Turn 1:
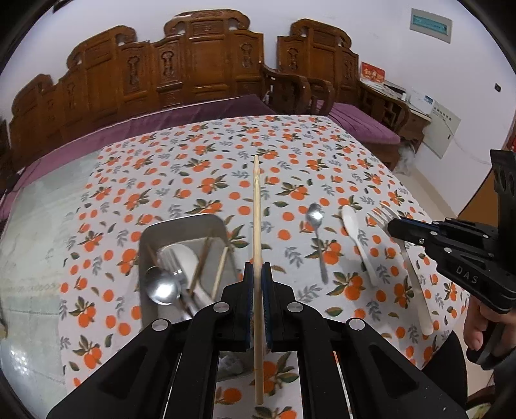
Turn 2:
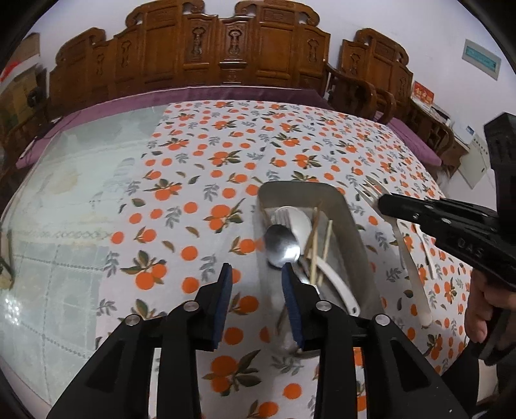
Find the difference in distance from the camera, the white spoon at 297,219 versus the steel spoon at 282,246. 1.9 inches.
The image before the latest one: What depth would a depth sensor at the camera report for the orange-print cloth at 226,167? 16.7 inches.
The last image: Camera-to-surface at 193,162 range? 13.5 inches.
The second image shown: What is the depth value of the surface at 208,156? 14.1 inches.
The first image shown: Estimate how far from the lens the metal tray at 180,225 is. 10.5 inches.
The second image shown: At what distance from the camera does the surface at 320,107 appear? 35.4 inches.
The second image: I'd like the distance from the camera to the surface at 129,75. 31.8 inches.
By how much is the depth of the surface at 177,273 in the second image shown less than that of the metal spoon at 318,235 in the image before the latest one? 4.0 inches.
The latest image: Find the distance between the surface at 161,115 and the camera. 18.1 inches.
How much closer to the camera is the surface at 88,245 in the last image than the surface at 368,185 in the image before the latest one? 7.9 inches.
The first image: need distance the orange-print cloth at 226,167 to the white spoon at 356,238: 12.0 inches.
